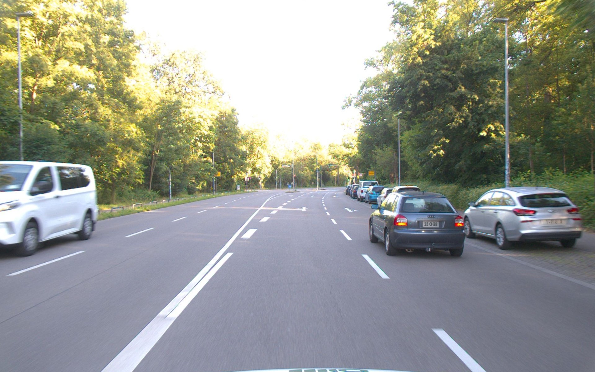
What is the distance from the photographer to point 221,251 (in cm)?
1113

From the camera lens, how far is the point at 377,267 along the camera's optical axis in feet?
30.9

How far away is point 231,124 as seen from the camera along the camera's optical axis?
261ft

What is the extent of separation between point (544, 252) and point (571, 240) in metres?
1.51

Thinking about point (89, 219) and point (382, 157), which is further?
point (382, 157)

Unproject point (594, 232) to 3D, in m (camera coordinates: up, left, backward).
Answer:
(-1.41, -8.80, -15.08)

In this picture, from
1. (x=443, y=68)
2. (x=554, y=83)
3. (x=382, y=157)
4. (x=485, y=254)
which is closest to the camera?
(x=485, y=254)

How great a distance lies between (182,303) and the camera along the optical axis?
6.31 m

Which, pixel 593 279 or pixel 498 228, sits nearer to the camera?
pixel 593 279

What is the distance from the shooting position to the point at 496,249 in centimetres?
1231

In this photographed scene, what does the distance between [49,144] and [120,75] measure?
275 inches

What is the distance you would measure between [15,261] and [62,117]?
60.1 feet

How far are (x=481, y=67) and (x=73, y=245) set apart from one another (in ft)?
74.4

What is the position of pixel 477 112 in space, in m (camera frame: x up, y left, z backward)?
(3.72, -9.62, -27.46)

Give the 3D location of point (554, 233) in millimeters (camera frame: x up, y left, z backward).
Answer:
(-1115, -5840, -11566)

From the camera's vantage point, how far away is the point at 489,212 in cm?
1339

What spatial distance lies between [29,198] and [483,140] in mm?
24251

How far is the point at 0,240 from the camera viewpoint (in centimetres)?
1034

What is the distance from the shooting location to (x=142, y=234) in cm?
1481

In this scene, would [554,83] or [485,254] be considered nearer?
[485,254]

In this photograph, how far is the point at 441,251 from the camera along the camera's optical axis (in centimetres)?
1003

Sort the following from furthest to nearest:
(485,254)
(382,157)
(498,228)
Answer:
(382,157) → (498,228) → (485,254)

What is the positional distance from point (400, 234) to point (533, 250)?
12.4 feet
